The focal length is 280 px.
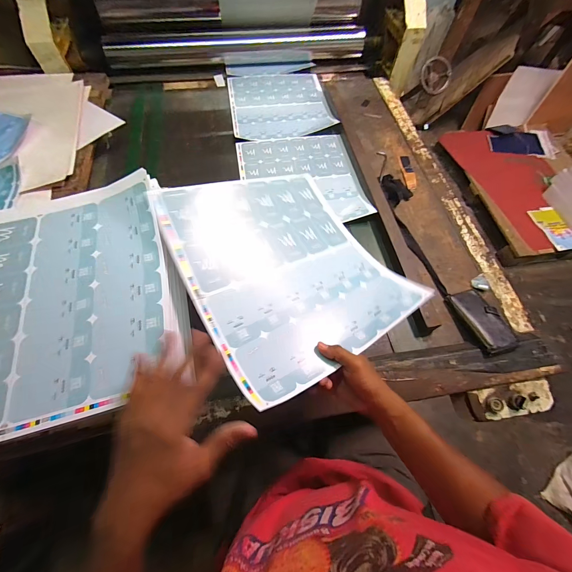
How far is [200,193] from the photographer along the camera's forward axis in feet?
1.645

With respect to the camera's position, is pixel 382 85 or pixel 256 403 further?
pixel 382 85

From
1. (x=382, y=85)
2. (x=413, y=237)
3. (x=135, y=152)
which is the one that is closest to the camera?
(x=413, y=237)

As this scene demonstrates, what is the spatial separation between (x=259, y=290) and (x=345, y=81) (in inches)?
43.51

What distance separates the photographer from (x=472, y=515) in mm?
345

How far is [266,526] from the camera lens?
0.381 m

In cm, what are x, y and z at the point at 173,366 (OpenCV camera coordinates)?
(-12.4, 8.9, 30.9)

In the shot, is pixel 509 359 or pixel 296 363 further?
pixel 509 359

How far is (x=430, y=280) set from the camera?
2.315ft

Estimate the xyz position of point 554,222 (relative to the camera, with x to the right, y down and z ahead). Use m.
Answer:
(1.614, -0.381, 1.685)

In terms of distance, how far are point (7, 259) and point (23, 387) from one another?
216 mm

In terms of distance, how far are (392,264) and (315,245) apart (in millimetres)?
266

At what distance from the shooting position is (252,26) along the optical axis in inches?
43.19

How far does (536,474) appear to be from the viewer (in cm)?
121.4

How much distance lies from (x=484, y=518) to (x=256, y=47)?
1.559 metres

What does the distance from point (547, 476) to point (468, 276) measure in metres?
1.175

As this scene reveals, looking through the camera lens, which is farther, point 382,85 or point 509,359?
point 382,85

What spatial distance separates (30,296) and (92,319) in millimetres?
113

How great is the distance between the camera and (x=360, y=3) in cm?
111.3

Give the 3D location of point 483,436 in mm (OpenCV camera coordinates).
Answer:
(884, 671, 1255)

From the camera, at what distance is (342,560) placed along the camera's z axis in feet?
0.864

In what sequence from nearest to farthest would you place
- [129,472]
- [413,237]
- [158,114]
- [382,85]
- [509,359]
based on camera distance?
[129,472]
[509,359]
[413,237]
[158,114]
[382,85]

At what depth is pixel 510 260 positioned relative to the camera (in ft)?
5.544
